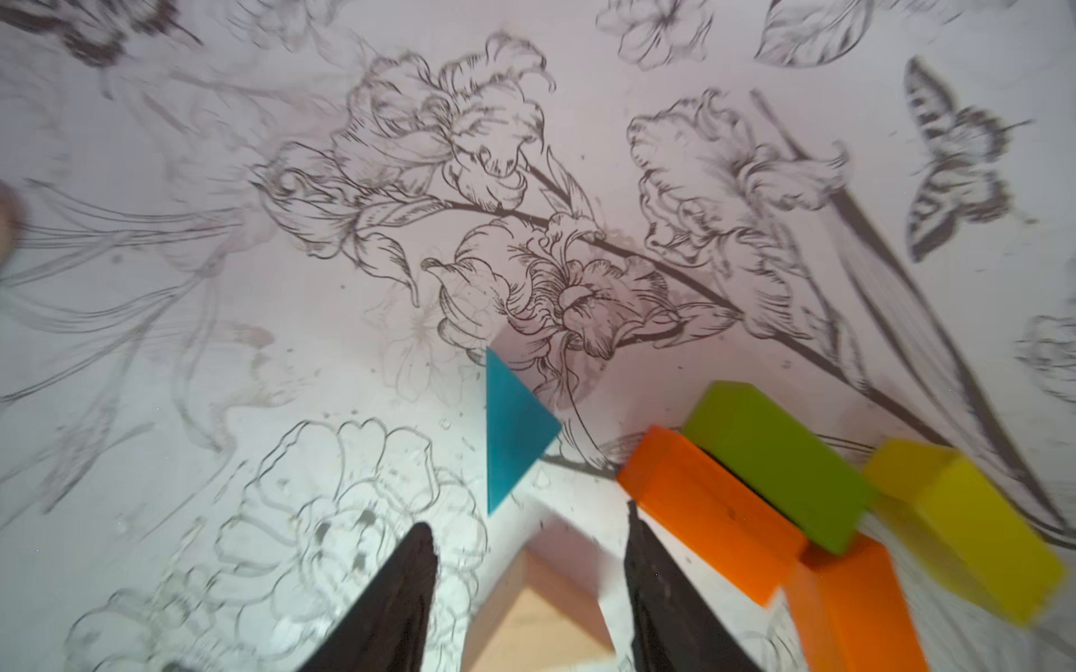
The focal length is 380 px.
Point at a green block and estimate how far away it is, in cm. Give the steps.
Location: (774, 459)
Edge pixels: (756, 493), (808, 430)
Span in pixels = √((808 − 756)² + (493 − 430)²) = 82 px
Real span ≈ 3.1 cm
Depth = focal length × real span ÷ span in pixels = 380 × 3.1 ÷ 82 = 14.4 cm
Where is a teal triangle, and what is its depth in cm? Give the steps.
Location: (515, 433)
Edge pixels: (486, 432), (560, 431)
Span in pixels = √((560 − 486)² + (432 − 431)²) = 74 px
Real span ≈ 2.7 cm
Depth = focal length × real span ÷ span in pixels = 380 × 2.7 ÷ 74 = 13.9 cm
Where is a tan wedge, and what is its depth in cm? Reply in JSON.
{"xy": [536, 617], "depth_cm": 13.8}
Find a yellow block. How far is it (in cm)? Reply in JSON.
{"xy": [967, 524], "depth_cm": 15.1}
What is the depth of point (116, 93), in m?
0.169
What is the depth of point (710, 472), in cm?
14.6
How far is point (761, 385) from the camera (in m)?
0.176
